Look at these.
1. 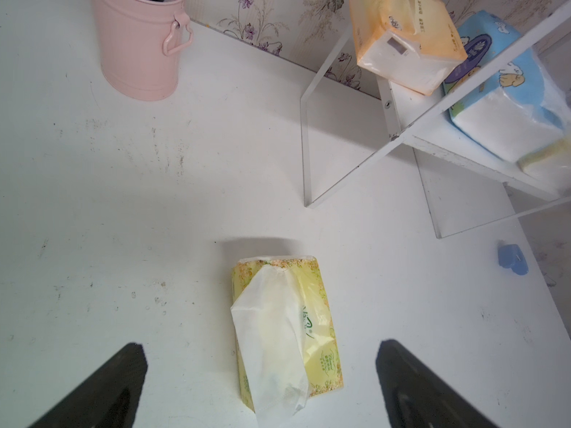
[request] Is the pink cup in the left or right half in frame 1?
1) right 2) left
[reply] 2)
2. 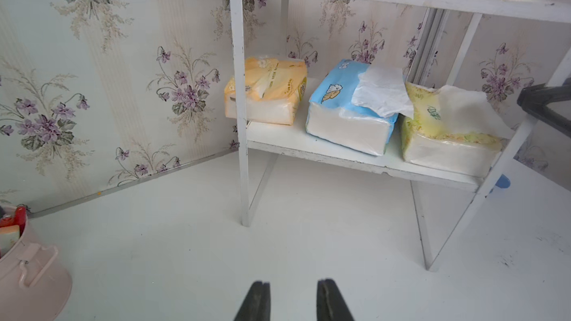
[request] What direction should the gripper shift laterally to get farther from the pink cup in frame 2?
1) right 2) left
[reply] 1)
